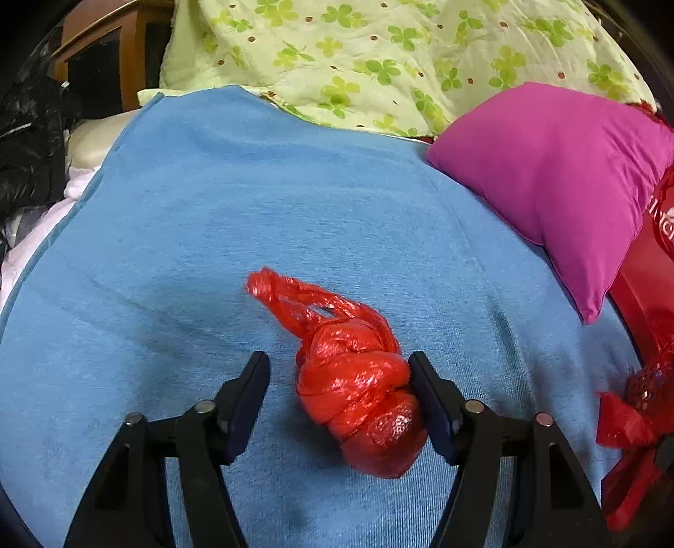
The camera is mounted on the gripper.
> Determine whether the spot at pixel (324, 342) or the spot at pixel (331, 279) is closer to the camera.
That would be the spot at pixel (324, 342).
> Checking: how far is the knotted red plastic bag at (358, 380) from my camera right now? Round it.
It's 9 centimeters away.
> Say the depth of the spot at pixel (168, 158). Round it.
Maybe 28 centimeters.
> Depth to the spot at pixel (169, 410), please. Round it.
It's 11 centimeters away.
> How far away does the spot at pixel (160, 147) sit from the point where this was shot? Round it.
About 28 centimeters from the camera.
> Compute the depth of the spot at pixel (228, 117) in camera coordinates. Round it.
It's about 32 centimeters away.
